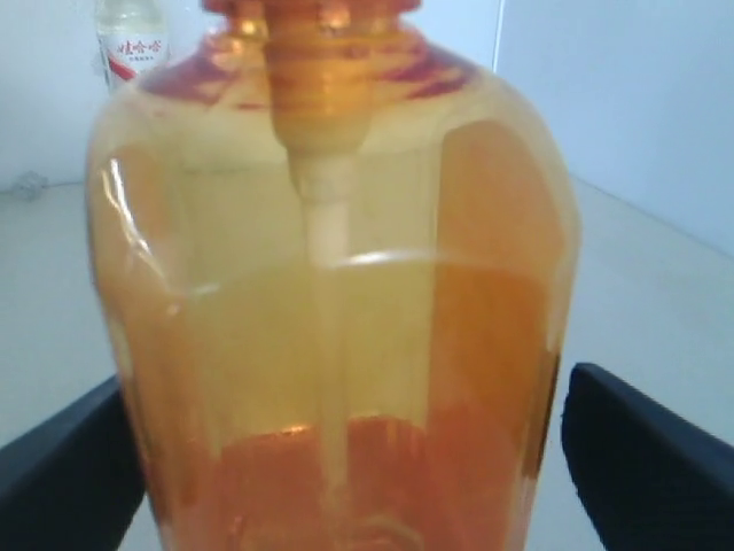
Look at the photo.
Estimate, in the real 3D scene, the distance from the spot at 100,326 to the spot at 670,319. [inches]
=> 15.6 in.
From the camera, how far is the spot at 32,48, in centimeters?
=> 53.6 cm.
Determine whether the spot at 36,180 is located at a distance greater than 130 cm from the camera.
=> Nope.
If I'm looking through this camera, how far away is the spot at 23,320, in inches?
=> 15.3 in.
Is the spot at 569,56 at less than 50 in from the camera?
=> Yep.
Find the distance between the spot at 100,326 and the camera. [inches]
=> 15.2 in.
